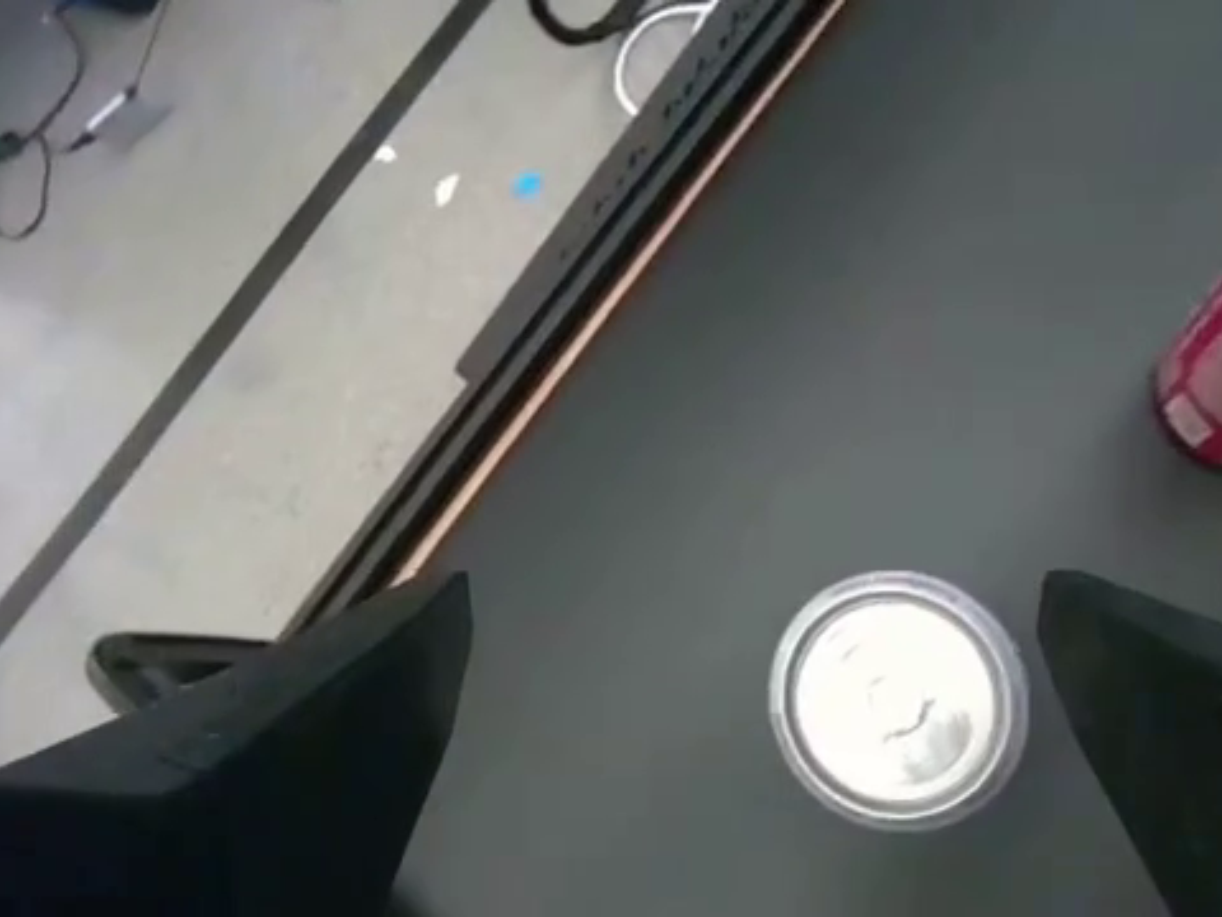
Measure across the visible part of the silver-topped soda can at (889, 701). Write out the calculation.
Physical size ~ 6.5 cm
Opposite edges: (767, 701), (1029, 701)
Apparent size = 1029 - 767 = 262 px
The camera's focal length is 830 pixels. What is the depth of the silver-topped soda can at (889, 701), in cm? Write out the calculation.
Depth = focal length * physical size / apparent size = 830 * 6.5 / 262 = 20.6 cm
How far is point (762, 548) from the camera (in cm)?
34.3
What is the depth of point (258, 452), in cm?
143.5
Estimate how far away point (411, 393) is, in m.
1.37
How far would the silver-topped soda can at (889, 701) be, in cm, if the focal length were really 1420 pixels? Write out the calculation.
Depth = focal length * physical size / apparent size = 1420 * 6.5 / 262 = 35.2 cm
